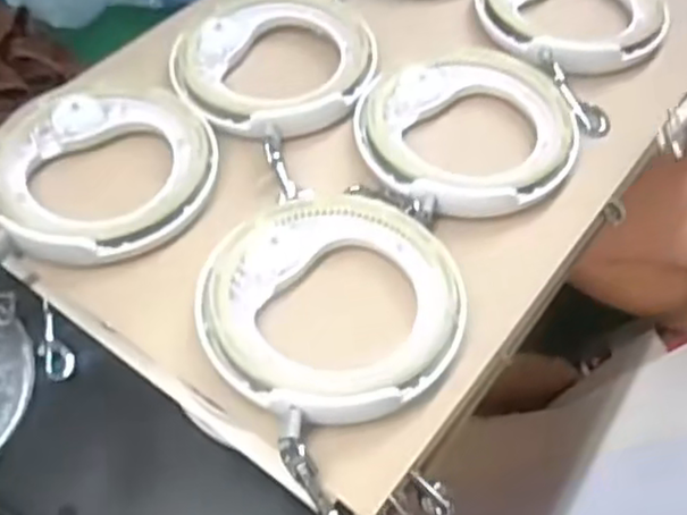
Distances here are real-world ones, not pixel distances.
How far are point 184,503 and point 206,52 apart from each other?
0.284 m

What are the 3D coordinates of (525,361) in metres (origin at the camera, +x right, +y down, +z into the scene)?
(0.228, 0.130, 0.977)

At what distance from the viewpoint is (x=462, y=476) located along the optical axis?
3.039 feet

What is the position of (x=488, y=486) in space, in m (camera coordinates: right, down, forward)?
(0.171, 0.268, 0.918)

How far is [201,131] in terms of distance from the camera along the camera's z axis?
1.549 feet

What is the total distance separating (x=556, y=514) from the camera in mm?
886

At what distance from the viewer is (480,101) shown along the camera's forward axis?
1.625 feet

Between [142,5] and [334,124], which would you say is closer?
[334,124]

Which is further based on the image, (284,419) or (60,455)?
(60,455)

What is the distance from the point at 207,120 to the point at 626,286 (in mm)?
534

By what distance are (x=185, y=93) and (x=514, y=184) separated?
21.5cm

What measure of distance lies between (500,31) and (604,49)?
7.0 cm

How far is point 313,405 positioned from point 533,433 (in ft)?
2.070

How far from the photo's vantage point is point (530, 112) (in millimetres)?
482

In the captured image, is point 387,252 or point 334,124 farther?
point 334,124

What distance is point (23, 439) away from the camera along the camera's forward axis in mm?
426

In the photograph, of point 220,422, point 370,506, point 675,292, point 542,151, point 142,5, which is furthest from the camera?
point 675,292

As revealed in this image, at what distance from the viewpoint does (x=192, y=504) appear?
41.0 cm

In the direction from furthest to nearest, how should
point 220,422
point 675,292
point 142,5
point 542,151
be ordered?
point 675,292
point 142,5
point 542,151
point 220,422

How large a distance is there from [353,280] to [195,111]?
0.149 m

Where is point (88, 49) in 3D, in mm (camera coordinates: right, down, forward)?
(-215, -176, 658)

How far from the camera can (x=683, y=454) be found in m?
0.822

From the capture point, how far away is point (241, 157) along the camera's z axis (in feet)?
1.561
